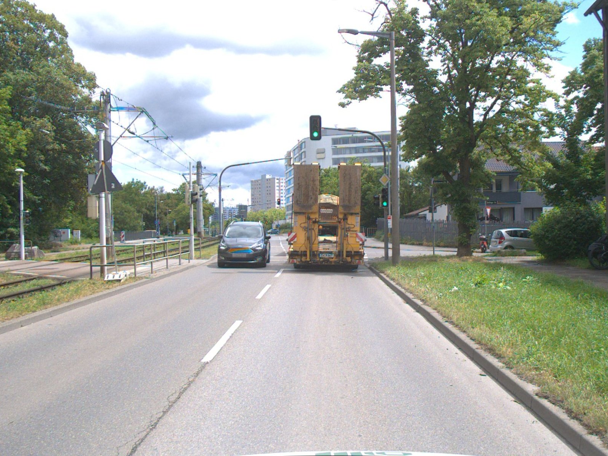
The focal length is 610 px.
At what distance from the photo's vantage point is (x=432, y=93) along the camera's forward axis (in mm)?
22961

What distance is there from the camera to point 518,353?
258 inches

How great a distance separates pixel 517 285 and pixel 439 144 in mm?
14268

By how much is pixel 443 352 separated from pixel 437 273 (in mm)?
8312

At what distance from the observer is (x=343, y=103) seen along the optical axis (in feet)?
73.8

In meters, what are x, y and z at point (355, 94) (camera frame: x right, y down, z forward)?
(1.88, -4.59, 22.10)

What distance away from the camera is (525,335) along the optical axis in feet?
23.8

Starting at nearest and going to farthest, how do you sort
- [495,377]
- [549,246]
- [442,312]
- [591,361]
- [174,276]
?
[591,361] → [495,377] → [442,312] → [174,276] → [549,246]

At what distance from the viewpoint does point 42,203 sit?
156 ft

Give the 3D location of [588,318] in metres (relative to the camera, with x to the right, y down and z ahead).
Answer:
(3.55, 1.08, 7.51)

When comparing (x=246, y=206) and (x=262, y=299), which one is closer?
(x=262, y=299)

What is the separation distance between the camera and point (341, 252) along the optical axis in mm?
20124

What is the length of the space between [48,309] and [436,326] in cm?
670

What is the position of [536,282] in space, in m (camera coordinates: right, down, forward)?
(4.58, 1.02, 11.91)

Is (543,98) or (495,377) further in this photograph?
(543,98)

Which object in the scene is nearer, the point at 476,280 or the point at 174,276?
the point at 476,280

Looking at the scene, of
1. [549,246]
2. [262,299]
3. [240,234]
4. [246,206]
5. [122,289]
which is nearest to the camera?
[262,299]

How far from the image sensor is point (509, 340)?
23.0 feet

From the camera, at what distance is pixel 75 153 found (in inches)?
1885

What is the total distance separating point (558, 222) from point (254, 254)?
11325mm

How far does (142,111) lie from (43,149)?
15951mm

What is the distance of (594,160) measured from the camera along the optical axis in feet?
105

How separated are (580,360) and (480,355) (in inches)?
59.6
